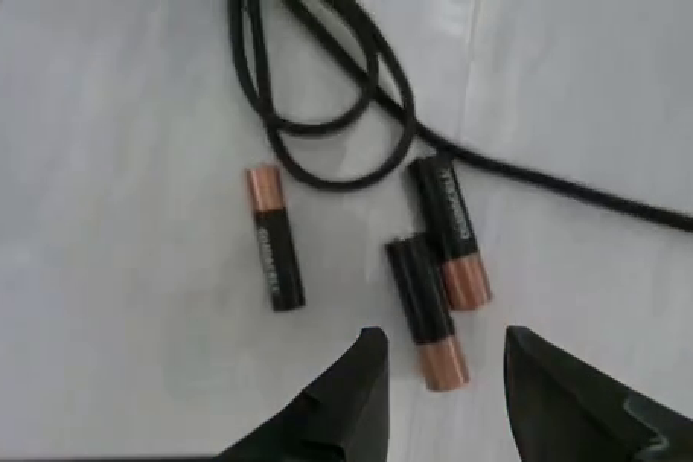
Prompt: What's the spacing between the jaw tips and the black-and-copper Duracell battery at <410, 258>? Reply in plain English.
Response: The separation between the fingertips and the black-and-copper Duracell battery at <410, 258> measures 48 mm.

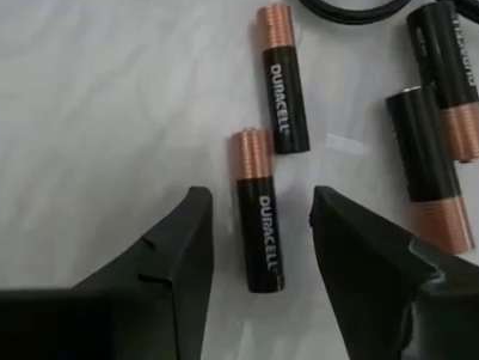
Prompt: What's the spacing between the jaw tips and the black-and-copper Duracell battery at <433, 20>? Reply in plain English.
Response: The separation between the fingertips and the black-and-copper Duracell battery at <433, 20> measures 76 mm.

